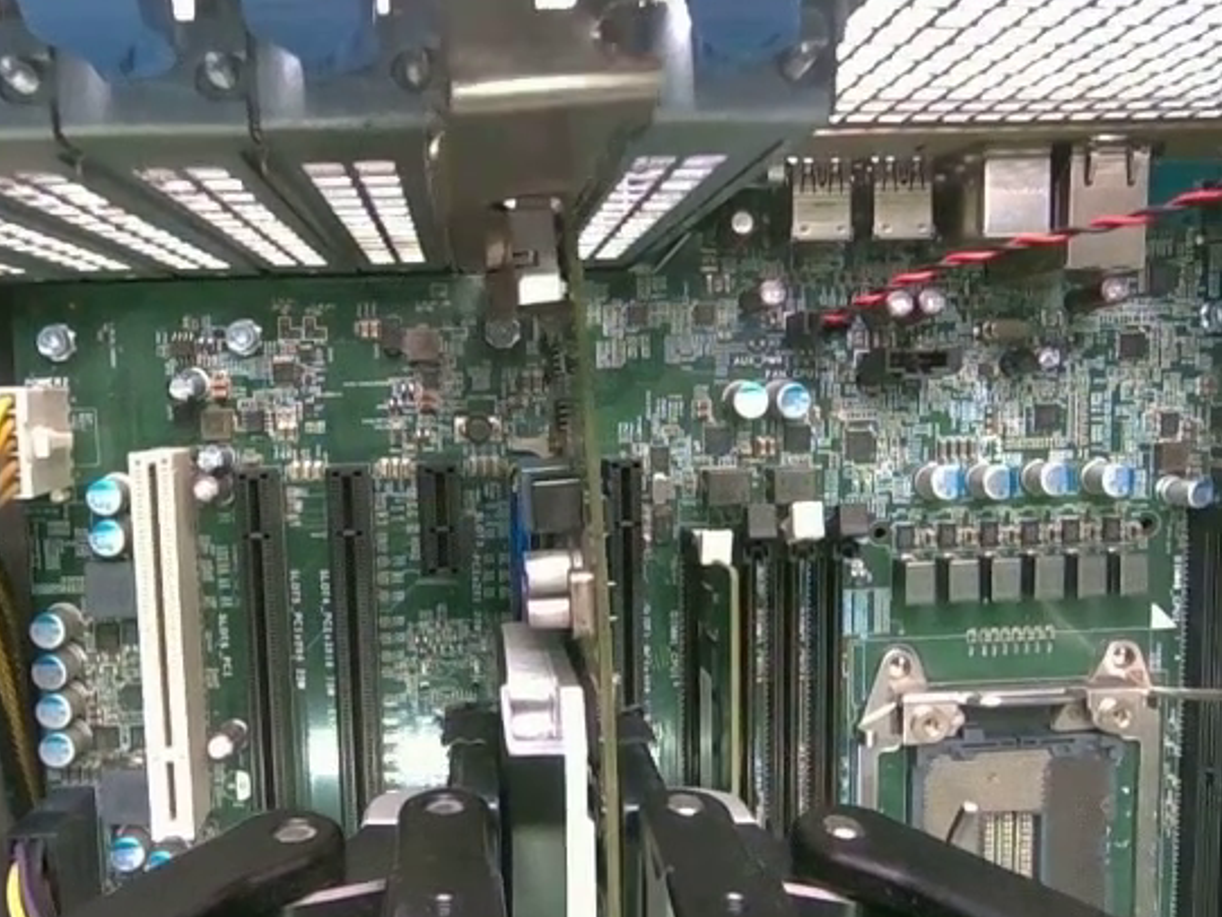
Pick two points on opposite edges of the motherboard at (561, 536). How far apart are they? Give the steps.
Actual span ≈ 27.5 cm
Endpoints: (28, 509), (1183, 568)
Span in pixels = sqrt((1183 - 28)^2 + (568 - 509)^2) = 1157 px
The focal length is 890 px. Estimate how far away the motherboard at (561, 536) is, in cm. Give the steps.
Depth = focal length * actual span / span in pixels = 890 * 27.5 / 1157 = 21.2 cm
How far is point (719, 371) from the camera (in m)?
0.207
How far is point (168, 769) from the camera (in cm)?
19.5
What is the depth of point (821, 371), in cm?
20.8
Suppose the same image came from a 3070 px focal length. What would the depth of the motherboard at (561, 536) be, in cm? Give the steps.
Depth = focal length * actual span / span in pixels = 3070 * 27.5 / 1157 = 73.0 cm
